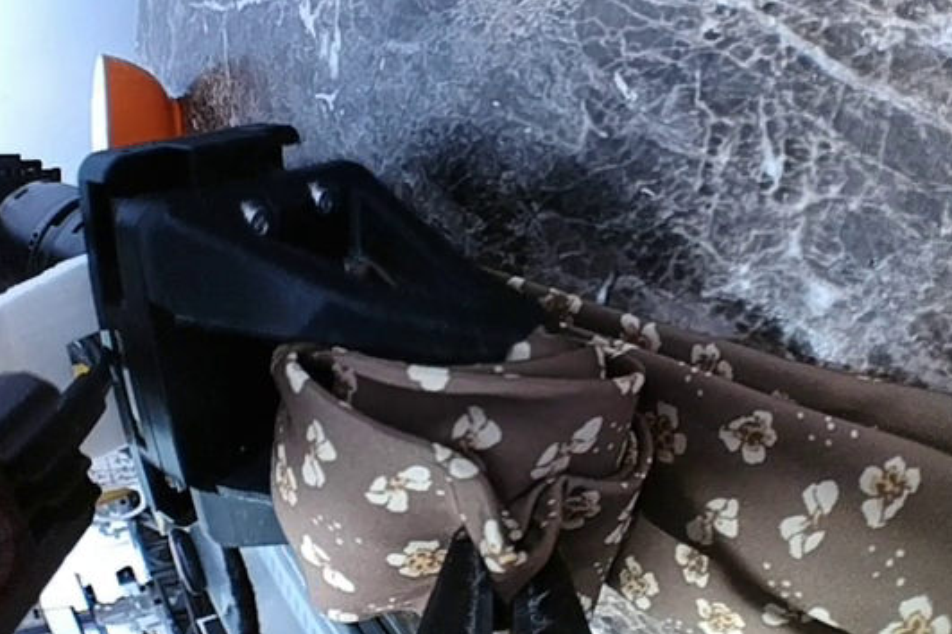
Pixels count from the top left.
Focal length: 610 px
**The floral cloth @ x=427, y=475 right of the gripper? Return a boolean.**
false

